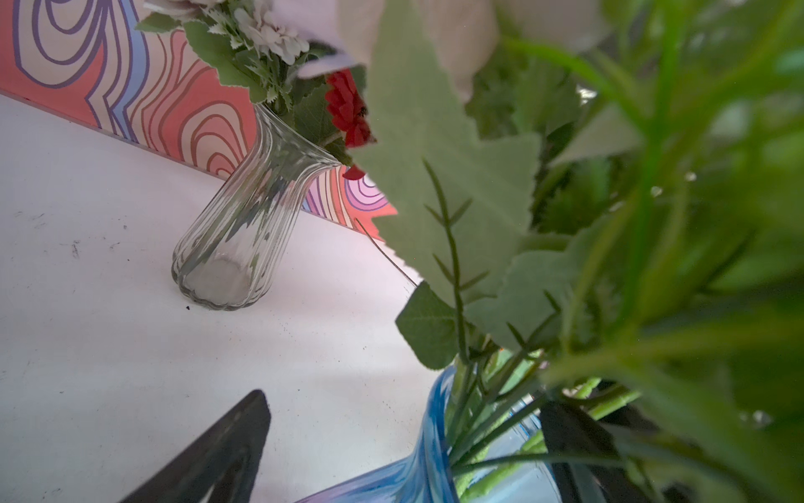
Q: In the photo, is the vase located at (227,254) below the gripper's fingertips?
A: no
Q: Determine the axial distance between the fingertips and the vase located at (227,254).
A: 19 cm
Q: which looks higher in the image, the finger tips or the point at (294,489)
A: the finger tips
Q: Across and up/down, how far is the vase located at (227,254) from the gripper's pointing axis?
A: left by 18 cm; down by 5 cm
